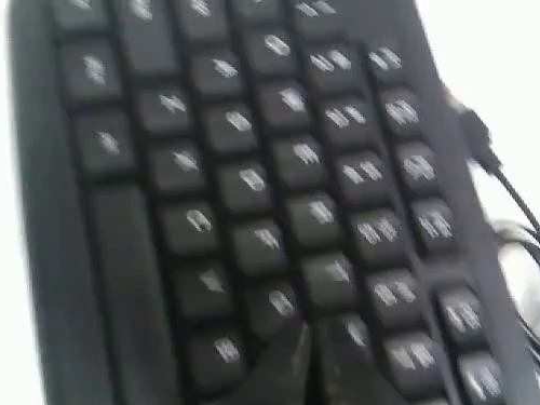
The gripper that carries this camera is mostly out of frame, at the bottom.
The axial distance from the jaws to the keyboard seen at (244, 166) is 62 mm.
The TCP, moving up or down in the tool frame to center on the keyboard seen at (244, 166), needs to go 36 mm up.
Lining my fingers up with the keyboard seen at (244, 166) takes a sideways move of 20 mm left.
